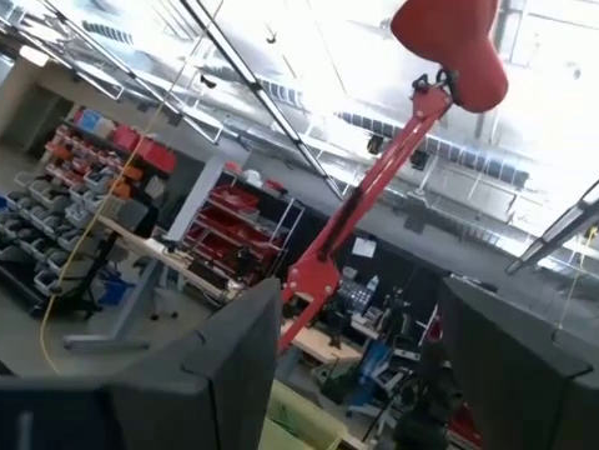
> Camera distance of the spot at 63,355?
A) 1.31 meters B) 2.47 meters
B
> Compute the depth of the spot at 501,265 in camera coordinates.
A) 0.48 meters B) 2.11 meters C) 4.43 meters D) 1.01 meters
C
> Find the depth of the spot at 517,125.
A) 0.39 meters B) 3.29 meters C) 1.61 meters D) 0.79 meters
B
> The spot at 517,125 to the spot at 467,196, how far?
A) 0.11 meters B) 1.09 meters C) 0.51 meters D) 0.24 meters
B
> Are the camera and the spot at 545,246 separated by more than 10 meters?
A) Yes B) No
B
